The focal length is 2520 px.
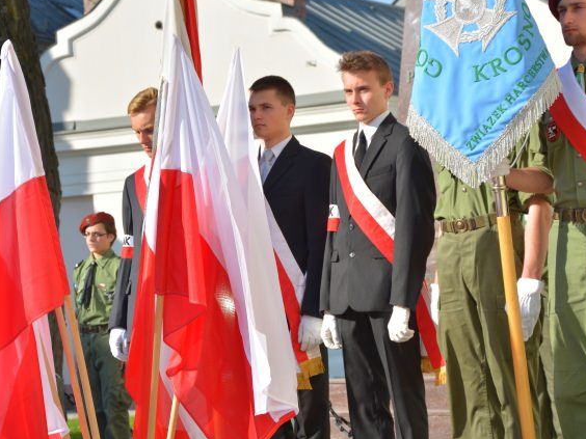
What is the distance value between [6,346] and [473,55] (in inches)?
88.6

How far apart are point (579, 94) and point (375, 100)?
5.94 ft

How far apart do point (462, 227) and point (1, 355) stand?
2205 millimetres

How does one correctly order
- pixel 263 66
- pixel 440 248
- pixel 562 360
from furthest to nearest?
pixel 263 66
pixel 440 248
pixel 562 360

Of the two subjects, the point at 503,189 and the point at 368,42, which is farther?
the point at 368,42

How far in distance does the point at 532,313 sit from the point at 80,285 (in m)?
9.66

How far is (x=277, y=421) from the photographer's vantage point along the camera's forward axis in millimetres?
10461

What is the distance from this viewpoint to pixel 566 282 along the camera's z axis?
9.77m

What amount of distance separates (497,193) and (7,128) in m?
2.19

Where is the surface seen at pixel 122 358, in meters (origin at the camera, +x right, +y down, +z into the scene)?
(-0.86, 0.70, 12.73)

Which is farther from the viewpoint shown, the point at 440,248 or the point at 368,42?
the point at 368,42

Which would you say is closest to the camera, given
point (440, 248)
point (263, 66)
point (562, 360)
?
point (562, 360)

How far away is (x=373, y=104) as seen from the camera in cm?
1154

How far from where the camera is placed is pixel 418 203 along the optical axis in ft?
36.5

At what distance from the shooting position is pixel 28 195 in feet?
35.0

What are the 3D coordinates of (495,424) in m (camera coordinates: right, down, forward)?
(0.88, 0.89, 10.98)

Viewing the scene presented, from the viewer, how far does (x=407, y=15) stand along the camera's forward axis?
17070 millimetres

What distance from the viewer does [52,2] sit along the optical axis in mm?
59058

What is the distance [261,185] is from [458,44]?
4.82 ft

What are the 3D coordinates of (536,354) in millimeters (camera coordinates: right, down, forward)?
(1133, 628, 11739)

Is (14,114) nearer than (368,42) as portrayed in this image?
Yes

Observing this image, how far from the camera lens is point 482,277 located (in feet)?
36.4

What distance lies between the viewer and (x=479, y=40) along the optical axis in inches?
402
